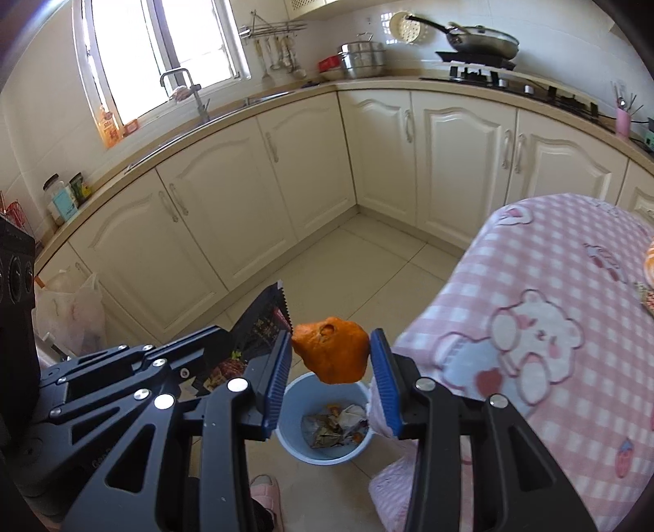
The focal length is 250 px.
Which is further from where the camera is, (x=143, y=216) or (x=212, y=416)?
(x=143, y=216)

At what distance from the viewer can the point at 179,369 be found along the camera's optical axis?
0.100m

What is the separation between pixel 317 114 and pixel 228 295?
95.8 cm

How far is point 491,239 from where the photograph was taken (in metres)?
0.201

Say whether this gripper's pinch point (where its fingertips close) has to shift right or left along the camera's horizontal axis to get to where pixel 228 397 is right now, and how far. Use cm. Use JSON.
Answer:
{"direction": "left", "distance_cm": 3.5}

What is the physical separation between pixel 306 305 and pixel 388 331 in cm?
38.2

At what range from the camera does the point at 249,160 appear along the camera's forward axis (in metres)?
0.906

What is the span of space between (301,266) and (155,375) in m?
1.212

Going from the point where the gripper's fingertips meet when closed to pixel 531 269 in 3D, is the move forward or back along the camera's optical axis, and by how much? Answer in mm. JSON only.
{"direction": "forward", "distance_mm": 38}

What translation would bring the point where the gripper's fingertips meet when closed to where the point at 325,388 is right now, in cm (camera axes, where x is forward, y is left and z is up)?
(55.1, 1.2, -29.5)

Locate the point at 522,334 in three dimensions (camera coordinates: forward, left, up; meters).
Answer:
(0.133, -0.134, -0.042)

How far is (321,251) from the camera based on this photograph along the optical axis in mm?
1341

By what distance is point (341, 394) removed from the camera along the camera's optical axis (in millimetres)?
700

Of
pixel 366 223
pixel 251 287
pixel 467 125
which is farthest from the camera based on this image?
pixel 366 223

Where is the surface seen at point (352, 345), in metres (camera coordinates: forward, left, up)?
(0.121, -0.011, -0.035)

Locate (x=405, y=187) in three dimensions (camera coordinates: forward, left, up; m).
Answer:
(1.103, -0.356, 0.409)

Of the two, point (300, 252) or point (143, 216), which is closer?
point (143, 216)

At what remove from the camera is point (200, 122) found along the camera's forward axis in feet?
3.624

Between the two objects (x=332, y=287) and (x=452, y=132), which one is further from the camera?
(x=332, y=287)

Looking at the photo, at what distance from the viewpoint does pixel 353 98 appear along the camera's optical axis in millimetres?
945

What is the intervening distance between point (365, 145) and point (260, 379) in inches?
48.77

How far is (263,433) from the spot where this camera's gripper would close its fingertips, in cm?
6.8

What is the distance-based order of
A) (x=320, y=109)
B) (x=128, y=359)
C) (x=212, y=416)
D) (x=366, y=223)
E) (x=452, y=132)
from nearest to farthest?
(x=212, y=416)
(x=128, y=359)
(x=452, y=132)
(x=320, y=109)
(x=366, y=223)

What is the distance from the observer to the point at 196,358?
10.8 centimetres

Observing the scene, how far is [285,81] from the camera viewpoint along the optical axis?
1287 millimetres

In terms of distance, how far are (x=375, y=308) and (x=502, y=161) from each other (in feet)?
2.524

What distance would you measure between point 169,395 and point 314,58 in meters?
1.975
